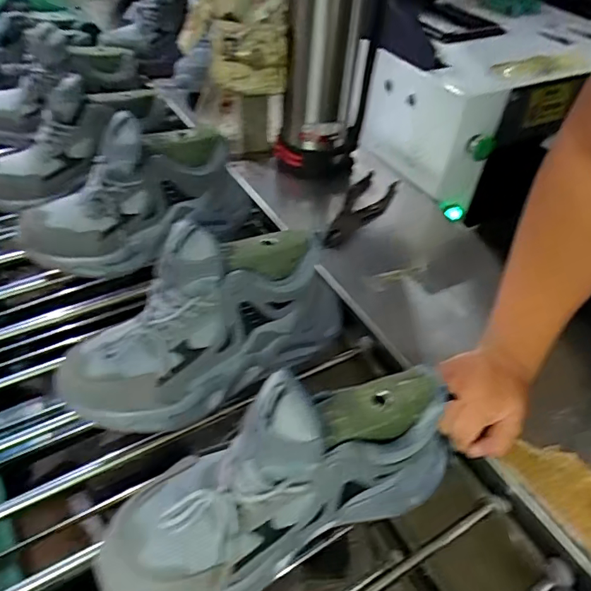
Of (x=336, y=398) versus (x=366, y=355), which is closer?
(x=336, y=398)

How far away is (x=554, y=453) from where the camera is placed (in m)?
0.456

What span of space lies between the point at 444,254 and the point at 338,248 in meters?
0.193

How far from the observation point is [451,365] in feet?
1.556

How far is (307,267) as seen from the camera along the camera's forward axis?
50.3cm

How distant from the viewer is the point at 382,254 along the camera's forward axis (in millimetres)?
692

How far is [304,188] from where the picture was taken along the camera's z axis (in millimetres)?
805

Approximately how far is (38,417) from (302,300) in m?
0.584

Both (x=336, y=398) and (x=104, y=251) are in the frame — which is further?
(x=104, y=251)

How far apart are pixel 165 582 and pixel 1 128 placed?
0.780m

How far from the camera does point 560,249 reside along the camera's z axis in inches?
15.88

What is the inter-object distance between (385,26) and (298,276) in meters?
0.536

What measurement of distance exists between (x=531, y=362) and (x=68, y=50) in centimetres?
81.4

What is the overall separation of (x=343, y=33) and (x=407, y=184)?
10.00 inches

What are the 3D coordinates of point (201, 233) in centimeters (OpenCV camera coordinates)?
(-8.6, -5.7, 43.8)

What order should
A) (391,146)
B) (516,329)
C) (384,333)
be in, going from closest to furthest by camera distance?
(516,329), (384,333), (391,146)

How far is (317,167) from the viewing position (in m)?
0.778

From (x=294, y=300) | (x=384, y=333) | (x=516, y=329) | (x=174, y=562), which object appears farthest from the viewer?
(x=384, y=333)

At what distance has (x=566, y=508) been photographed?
1.372 ft

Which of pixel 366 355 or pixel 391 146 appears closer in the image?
pixel 366 355

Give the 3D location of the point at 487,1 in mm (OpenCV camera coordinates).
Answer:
(436, -668, 1082)

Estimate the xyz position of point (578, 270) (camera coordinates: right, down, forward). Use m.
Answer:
(0.245, -0.022, 0.413)

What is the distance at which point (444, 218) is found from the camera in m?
0.811
